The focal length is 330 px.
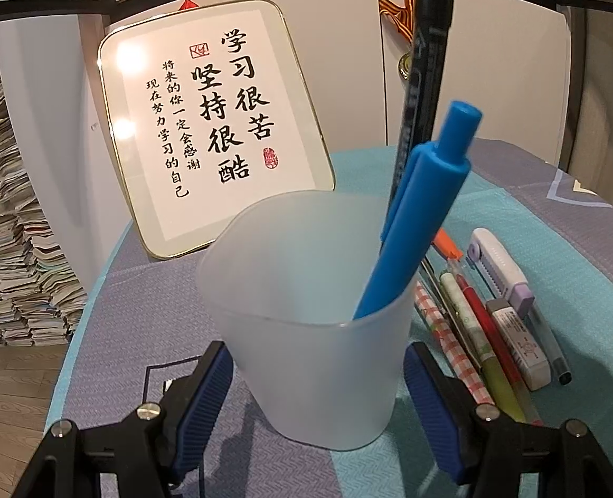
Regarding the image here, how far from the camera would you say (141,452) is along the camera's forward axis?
0.057 meters

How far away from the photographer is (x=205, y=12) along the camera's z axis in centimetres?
25.1

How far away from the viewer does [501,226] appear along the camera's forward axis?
9.98 inches

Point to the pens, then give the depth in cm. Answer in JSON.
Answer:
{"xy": [480, 340], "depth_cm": 15.5}

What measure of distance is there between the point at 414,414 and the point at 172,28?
365 mm

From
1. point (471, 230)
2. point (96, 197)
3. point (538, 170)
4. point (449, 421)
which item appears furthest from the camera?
point (96, 197)

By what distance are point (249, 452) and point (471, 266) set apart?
19.2cm

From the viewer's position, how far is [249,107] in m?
0.277

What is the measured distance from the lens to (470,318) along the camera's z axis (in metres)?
0.169

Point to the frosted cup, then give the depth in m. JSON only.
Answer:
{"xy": [316, 337], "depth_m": 0.079}

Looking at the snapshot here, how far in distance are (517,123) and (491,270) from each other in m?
0.650

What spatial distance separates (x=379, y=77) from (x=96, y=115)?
0.530 metres

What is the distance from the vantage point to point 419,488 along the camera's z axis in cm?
10.4

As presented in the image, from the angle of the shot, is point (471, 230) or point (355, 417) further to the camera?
point (471, 230)

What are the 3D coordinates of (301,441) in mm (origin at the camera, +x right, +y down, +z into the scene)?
(-3, 87, 128)

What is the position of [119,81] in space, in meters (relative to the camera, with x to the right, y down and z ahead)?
(-0.173, -0.156, 0.233)

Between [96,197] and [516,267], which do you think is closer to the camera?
[516,267]

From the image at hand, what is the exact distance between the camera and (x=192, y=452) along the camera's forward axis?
0.232ft

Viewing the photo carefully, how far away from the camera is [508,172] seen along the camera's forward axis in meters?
0.345
